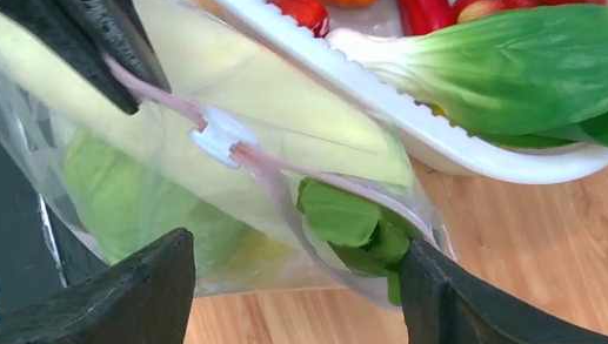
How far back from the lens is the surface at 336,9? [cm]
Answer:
44.4 centimetres
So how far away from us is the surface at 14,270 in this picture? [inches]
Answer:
15.8 inches
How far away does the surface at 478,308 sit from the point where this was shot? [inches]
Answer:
3.4 inches
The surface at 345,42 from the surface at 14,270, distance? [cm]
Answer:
31.6 centimetres
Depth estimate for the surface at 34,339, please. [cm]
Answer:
7.2 centimetres
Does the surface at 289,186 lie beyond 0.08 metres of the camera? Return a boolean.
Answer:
true
